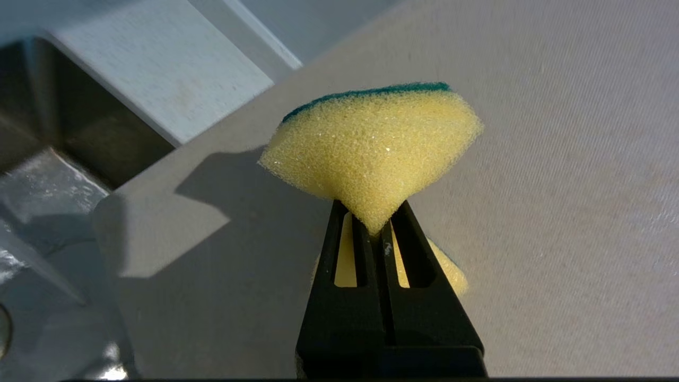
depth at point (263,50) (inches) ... 14.7
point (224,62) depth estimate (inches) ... 14.6
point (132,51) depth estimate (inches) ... 12.6
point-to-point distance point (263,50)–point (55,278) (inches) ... 14.6
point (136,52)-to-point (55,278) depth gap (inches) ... 3.6
